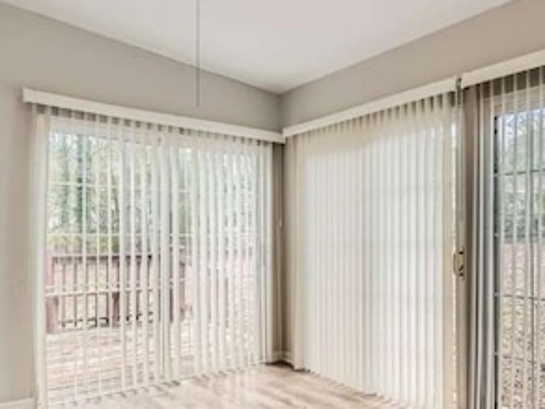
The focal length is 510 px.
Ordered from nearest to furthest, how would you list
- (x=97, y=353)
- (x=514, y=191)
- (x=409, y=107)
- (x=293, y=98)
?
(x=514, y=191) < (x=409, y=107) < (x=97, y=353) < (x=293, y=98)

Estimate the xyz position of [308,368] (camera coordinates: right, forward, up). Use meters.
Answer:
(0.37, 4.75, -1.56)

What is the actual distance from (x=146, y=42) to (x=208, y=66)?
552 millimetres

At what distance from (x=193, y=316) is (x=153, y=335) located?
36 cm

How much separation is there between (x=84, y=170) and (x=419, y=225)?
2632 millimetres

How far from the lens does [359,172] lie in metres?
4.18

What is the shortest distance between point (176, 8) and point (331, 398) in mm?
3113

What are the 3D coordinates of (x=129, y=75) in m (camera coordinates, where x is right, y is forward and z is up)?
(-1.12, 4.70, 1.06)

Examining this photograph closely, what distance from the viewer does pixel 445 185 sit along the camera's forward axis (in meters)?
3.32

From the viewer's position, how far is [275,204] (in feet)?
17.3

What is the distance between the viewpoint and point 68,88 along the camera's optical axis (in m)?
4.45

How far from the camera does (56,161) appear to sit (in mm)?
4346

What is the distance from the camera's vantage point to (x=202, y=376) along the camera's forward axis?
474 cm

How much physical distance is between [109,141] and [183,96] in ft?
2.64

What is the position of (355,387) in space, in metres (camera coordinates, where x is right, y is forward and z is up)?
(0.71, 4.13, -1.54)

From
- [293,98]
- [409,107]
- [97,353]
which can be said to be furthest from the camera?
[293,98]

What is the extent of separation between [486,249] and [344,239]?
1.52 meters

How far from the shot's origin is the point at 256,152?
17.0ft

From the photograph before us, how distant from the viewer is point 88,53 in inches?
179

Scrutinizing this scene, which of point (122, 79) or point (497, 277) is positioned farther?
point (122, 79)

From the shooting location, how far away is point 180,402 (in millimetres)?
4083

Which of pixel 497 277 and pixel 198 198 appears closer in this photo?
pixel 497 277

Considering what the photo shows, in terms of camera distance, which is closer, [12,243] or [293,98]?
[12,243]
